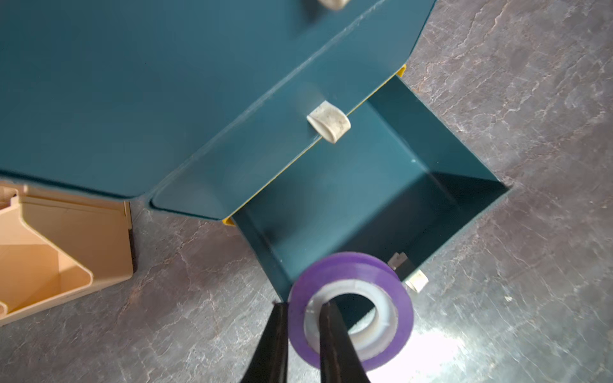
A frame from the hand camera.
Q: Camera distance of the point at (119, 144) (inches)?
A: ~2.5 inches.
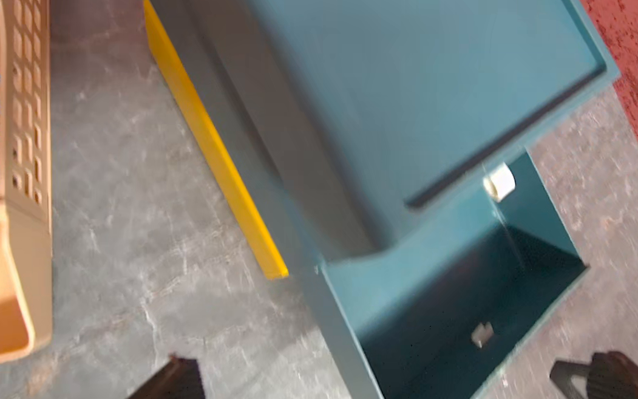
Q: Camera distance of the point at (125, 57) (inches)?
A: ~14.0 inches.
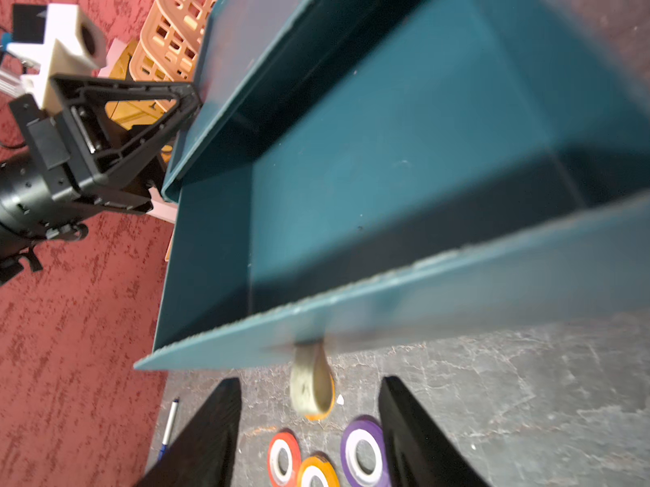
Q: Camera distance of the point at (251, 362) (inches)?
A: ~5.0 inches.
